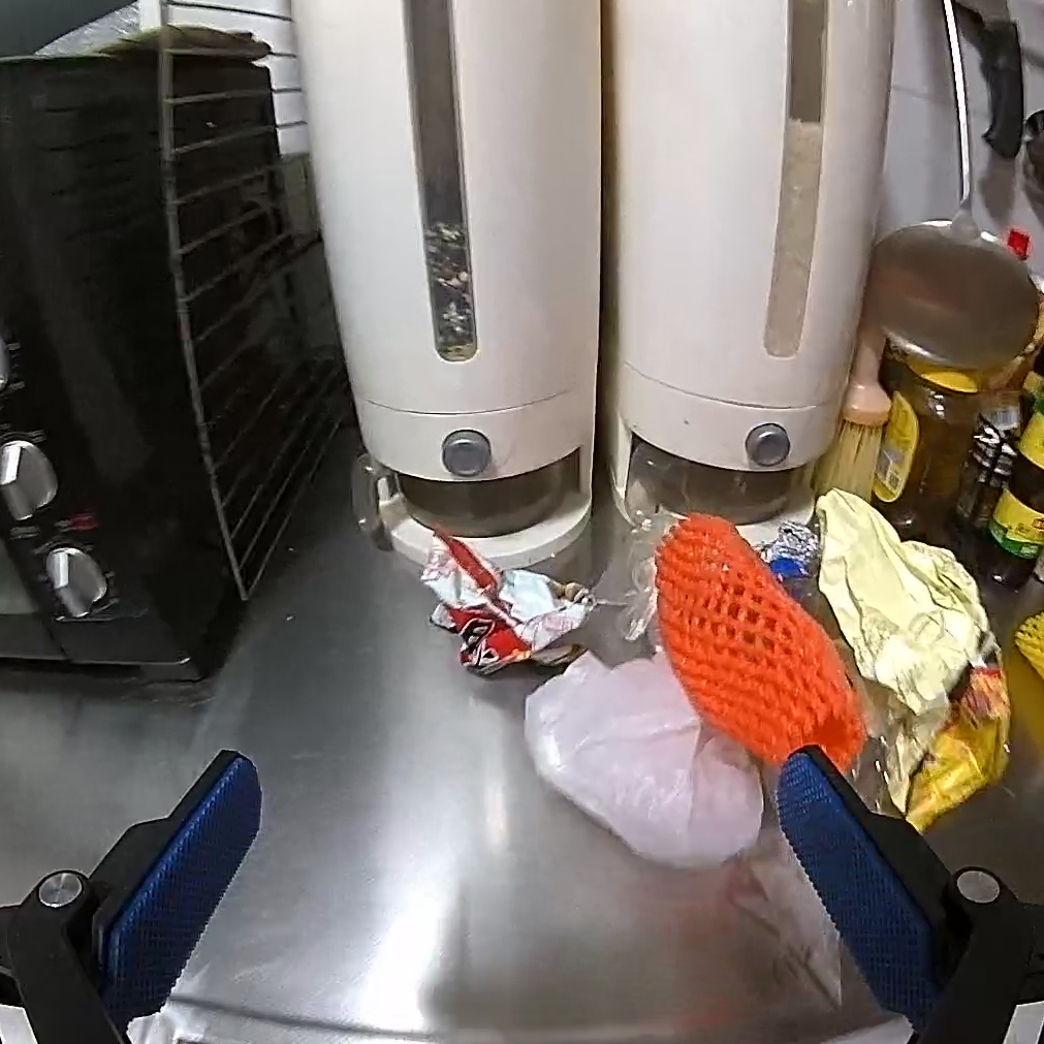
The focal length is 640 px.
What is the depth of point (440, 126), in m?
0.231
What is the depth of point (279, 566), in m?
0.428
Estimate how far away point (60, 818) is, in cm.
27.0
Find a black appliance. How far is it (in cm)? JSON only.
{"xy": [26, 397], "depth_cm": 21.2}
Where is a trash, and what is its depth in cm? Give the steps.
Location: (623, 741)
Edge pixels: (588, 813), (699, 719)
Size in the image = sqrt((699 - 588)^2 + (813 - 719)^2) = 145 px
Real size: about 5.1 cm
Distance from the camera = focal length * real size / size in the image = 640 * 5.1 / 145 = 22.5 cm
